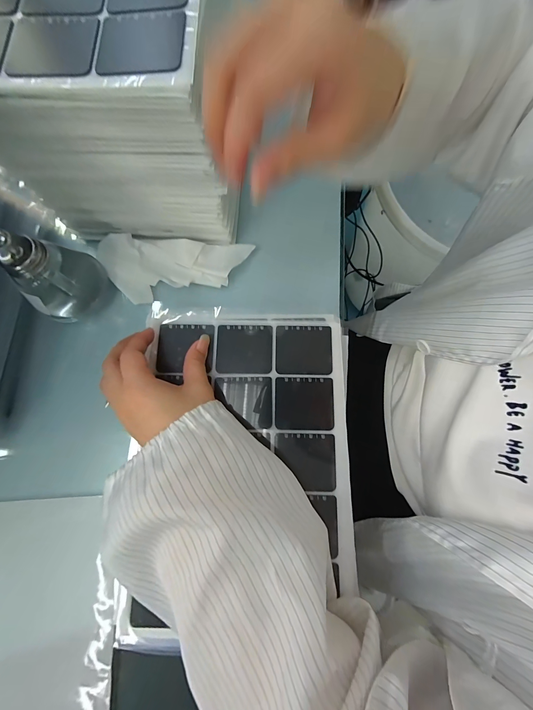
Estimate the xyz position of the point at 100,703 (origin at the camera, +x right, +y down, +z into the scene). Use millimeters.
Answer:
(-143, 301, 239)

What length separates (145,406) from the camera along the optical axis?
20.6 cm

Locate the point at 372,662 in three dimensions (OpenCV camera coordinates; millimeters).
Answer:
(68, 198, 179)

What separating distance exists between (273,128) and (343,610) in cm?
33.0

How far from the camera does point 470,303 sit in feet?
0.816

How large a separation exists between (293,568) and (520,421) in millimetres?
190

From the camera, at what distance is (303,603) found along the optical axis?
0.165 meters

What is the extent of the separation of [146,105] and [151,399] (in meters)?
0.201

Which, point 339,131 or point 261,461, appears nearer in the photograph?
point 339,131

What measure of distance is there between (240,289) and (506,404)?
0.879ft

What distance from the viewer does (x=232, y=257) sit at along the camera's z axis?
32.7 cm

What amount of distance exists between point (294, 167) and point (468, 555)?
27.2 centimetres

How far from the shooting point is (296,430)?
0.260 m

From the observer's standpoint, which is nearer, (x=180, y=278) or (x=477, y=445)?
(x=477, y=445)

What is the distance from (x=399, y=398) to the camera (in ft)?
1.082

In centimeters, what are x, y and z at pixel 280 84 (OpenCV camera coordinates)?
(0.7, -13.0, 13.4)

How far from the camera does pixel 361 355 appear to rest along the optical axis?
0.382 meters

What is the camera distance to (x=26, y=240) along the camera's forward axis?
258 mm

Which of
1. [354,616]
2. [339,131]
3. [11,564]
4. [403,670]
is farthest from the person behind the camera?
[11,564]

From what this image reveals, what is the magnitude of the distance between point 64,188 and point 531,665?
19.16 inches

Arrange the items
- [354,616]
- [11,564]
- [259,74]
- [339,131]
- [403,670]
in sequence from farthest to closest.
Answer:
[11,564], [354,616], [403,670], [339,131], [259,74]

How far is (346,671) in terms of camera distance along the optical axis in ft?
0.561

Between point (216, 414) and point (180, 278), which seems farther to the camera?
point (180, 278)
